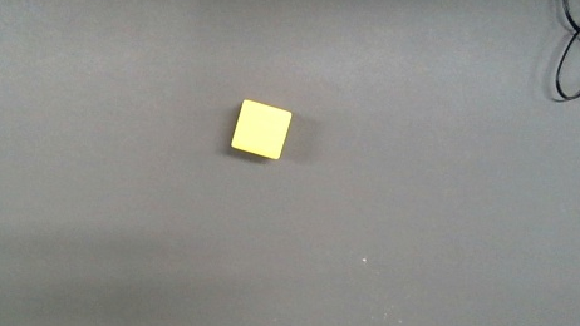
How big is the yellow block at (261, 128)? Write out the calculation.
Physical size ≈ 5.0 cm
Edge pixels: (254, 154), (268, 105)
Size in pixels = √((268 - 254)² + (154 - 105)²) = 51 px
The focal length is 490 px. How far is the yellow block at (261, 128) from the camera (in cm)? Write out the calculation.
Distance from the camera = focal length · physical size / size in pixels = 490 · 5.0 / 51 = 48.0 cm
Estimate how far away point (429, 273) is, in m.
0.554
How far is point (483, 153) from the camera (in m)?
0.531
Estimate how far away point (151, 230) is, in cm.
56.1
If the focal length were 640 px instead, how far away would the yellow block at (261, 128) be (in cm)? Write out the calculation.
Distance from the camera = focal length · physical size / size in pixels = 640 · 5.0 / 51 = 62.7 cm
